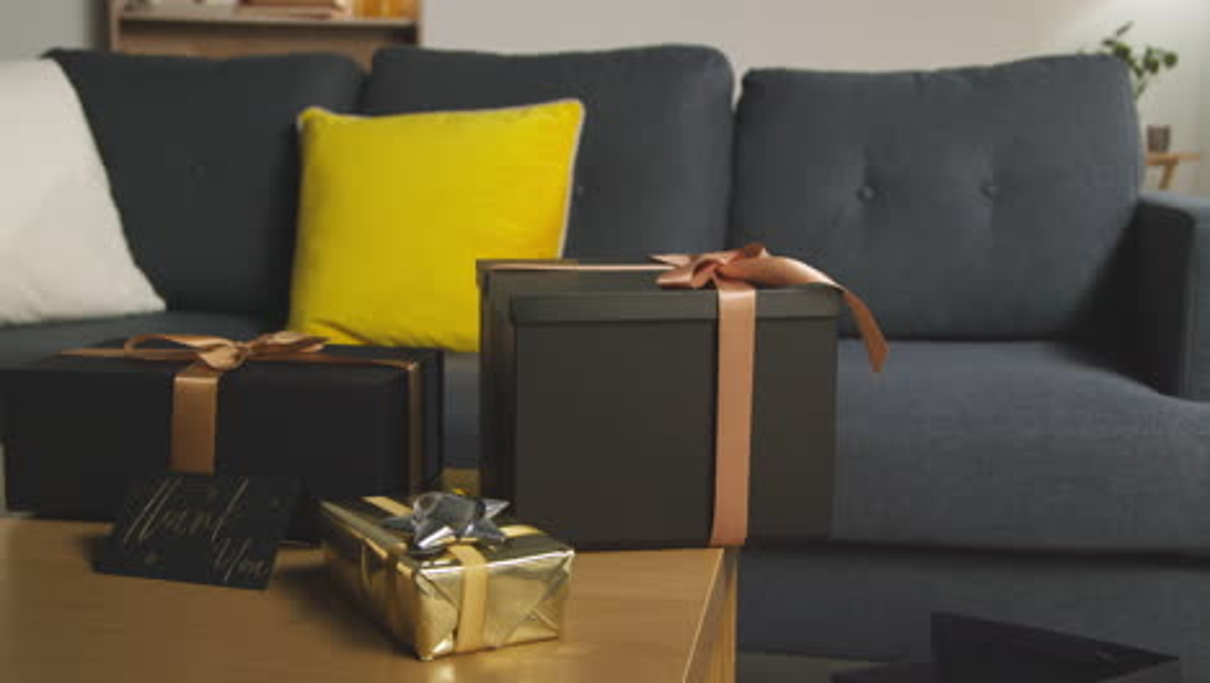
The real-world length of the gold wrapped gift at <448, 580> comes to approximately 0.18 meters.
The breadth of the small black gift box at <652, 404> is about 0.30 meters.
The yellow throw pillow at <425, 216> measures 0.49 meters across.
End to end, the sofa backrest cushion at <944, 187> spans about 0.59 meters.
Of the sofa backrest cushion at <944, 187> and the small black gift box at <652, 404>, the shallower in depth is the small black gift box.
